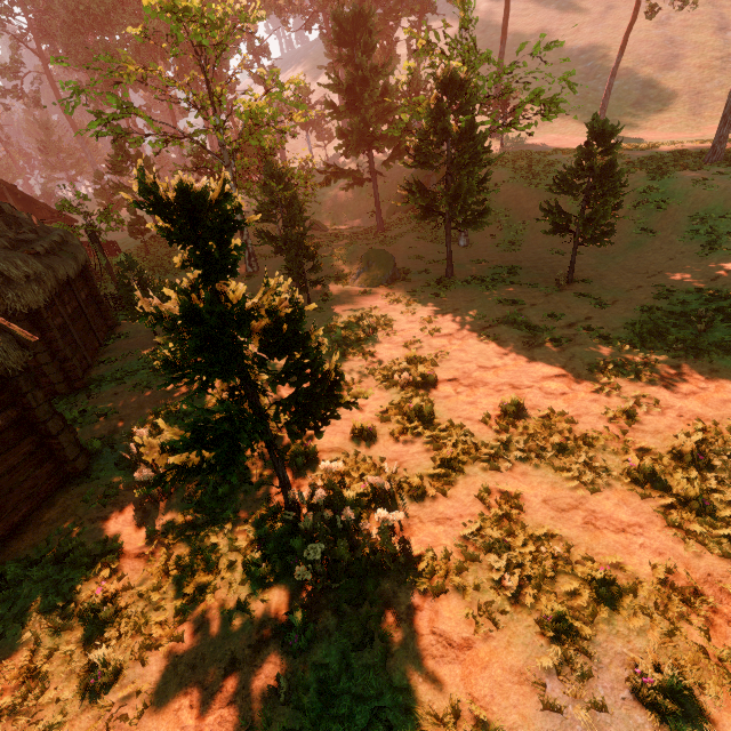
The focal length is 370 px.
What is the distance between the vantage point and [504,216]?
24969mm

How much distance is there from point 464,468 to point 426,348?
5.74 metres

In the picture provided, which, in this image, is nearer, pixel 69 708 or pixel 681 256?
pixel 69 708

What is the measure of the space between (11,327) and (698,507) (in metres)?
13.1

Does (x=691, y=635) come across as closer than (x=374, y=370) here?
Yes

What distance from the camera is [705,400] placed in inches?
348

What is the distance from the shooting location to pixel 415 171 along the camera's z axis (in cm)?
3128

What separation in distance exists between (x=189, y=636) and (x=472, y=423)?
698cm

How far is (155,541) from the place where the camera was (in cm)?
707

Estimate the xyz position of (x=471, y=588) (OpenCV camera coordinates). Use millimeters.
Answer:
(1652, 3491, 5715)

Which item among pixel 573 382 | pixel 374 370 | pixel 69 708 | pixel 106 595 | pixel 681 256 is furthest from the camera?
pixel 681 256

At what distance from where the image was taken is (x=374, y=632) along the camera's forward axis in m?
5.38

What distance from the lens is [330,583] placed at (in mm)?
5727

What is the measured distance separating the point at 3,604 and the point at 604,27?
7909 centimetres

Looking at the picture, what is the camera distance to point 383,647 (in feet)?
17.0

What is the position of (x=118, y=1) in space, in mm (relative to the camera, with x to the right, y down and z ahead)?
(-26703, -39284, 39469)

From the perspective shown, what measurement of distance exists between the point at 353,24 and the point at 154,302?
28.2 m

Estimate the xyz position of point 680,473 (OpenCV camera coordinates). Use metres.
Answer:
(6.06, 2.08, 7.04)

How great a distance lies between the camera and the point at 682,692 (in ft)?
13.8

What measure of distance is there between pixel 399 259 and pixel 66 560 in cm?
2025

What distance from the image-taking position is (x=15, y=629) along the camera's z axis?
576 cm

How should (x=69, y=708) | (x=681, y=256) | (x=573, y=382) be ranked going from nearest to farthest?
1. (x=69, y=708)
2. (x=573, y=382)
3. (x=681, y=256)

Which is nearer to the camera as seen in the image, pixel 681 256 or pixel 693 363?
pixel 693 363
